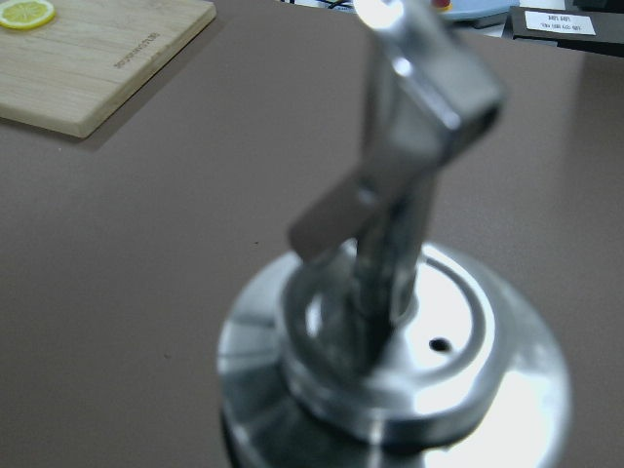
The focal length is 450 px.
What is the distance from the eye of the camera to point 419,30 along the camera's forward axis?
0.368ft

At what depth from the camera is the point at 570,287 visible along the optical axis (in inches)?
11.16

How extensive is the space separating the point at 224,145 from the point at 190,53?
0.16m

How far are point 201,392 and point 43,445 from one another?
0.08 meters

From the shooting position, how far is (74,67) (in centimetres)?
43.9

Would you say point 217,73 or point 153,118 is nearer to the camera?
point 153,118

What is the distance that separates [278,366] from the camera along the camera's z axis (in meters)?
0.22

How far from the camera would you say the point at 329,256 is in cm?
21.7

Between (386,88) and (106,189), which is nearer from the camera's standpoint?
(386,88)

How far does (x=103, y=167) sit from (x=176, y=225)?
98mm

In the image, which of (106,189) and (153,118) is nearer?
(106,189)

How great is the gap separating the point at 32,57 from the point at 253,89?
0.23 m

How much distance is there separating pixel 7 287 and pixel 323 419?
0.772 ft

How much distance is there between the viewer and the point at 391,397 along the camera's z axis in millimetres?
191

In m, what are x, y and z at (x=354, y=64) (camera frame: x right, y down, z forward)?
(0.042, -0.169, 0.455)

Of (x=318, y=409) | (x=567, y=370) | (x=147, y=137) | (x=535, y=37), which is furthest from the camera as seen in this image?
(x=535, y=37)

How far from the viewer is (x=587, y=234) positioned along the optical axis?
0.31 meters

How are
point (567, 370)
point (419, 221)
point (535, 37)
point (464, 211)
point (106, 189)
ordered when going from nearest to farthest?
point (419, 221) < point (567, 370) < point (464, 211) < point (106, 189) < point (535, 37)

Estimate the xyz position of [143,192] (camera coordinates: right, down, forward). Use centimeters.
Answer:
(-13.2, -3.1, 35.0)

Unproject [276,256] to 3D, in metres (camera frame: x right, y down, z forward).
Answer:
(-0.025, 0.017, 0.307)

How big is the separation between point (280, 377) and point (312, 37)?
0.40 meters

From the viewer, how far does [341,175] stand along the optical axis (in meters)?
0.35

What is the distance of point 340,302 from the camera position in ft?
0.72
